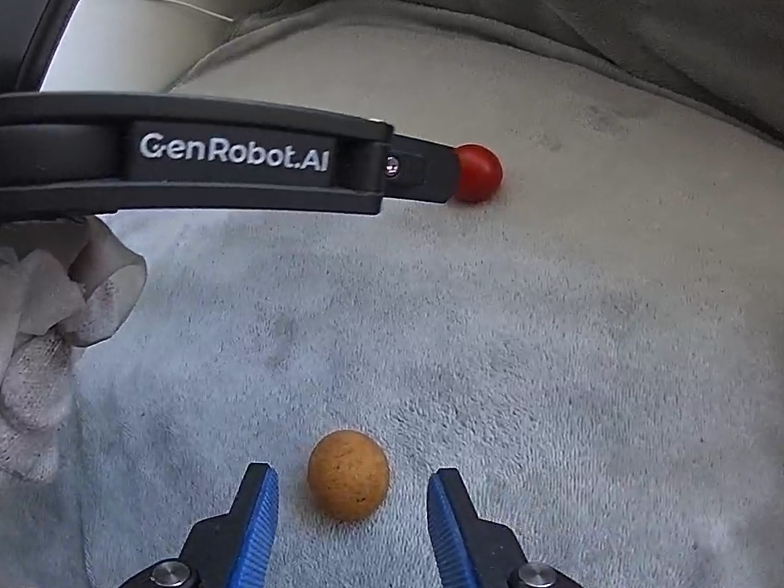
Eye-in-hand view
true width of the small tan round fruit = 25 millimetres
